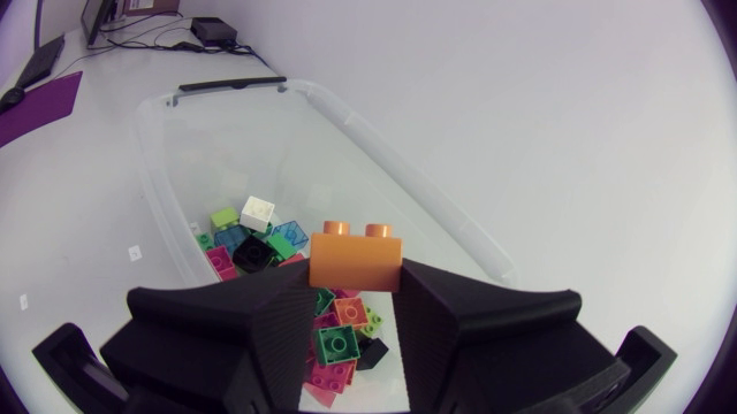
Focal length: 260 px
Need depth of point (369, 339) from the camera. No need to be exact. Answer in a sentence. Answer: Point (369, 339) sits about 24 cm away.
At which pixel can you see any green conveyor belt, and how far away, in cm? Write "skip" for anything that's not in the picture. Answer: skip
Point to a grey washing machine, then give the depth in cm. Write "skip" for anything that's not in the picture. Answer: skip
Depth estimate for point (377, 182), please. No need to be exact. Answer in a sentence. Answer: Its depth is about 24 cm.
Along the viewing direction, how far away is the orange brick at (356, 259)? No need to be exact. Answer in a sentence. Write "skip" for anything that's not in the picture. Answer: That's 8 cm.
